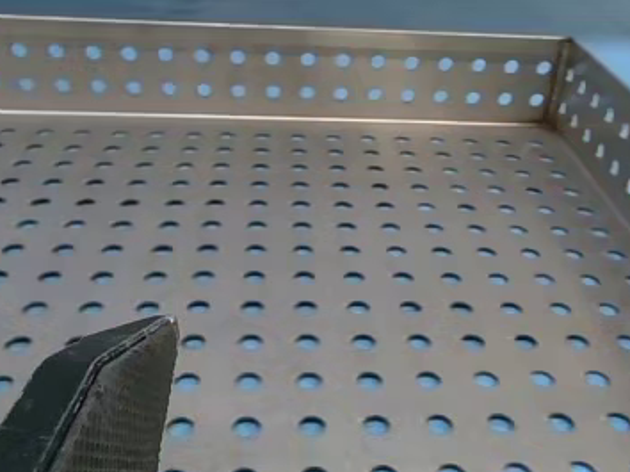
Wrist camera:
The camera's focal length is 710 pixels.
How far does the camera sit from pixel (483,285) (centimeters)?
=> Around 21.7 centimeters.
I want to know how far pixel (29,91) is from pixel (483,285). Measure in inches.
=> I get 8.8 inches.
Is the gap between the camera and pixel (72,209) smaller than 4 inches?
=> no
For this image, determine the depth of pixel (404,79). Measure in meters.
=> It's 0.324 meters away.
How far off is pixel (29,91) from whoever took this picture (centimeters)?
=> It's 32.1 centimeters away.
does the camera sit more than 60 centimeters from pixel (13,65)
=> no
